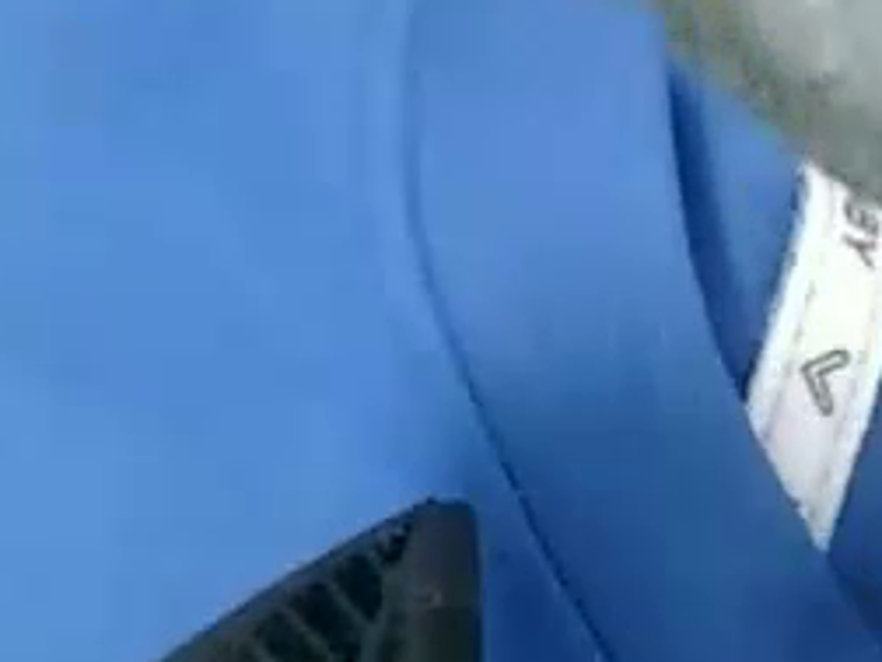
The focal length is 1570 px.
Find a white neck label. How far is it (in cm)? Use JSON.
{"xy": [827, 345], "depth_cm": 13.6}
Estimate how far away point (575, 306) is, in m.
0.134
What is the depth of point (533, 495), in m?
0.135
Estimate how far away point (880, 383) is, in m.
0.137
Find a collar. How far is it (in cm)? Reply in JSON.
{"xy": [554, 264], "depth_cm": 13.4}
